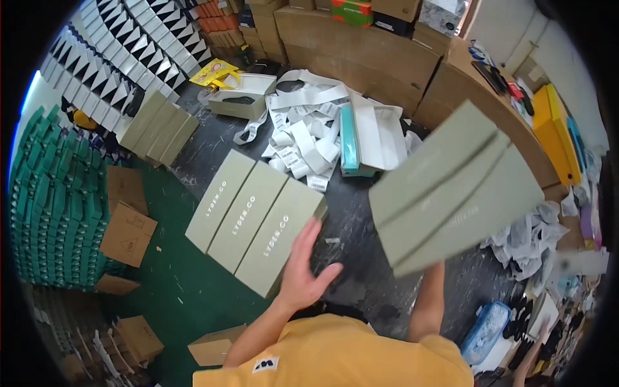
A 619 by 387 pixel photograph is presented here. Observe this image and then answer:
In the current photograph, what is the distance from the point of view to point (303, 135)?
2.576 feet

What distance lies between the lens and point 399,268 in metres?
0.330

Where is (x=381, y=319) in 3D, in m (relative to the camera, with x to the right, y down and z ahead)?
(0.285, 0.483, 0.676)

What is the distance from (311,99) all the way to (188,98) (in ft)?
3.409

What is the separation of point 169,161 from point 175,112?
0.319 meters

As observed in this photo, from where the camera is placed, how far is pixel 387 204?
0.371 meters

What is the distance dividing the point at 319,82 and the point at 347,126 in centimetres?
33.5

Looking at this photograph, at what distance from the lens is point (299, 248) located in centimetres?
35.0

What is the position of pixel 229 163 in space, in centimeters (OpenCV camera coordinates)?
(-24.7, -11.5, 54.5)

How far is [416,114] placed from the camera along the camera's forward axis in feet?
2.576

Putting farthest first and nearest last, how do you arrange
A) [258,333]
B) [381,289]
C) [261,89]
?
[261,89], [381,289], [258,333]

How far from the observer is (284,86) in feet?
3.198

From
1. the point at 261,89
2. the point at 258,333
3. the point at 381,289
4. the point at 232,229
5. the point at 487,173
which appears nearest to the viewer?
the point at 487,173

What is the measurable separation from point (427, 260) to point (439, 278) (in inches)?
7.40

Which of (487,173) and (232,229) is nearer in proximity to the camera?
(487,173)

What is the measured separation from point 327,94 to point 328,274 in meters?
0.785

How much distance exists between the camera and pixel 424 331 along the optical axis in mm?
357

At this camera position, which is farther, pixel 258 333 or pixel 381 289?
pixel 381 289

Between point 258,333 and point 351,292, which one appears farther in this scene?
point 351,292

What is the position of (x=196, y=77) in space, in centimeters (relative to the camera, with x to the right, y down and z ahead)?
(-76.2, -81.8, 94.2)

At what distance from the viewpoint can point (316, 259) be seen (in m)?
0.758

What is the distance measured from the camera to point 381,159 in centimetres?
69.3

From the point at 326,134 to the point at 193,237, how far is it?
0.655 meters
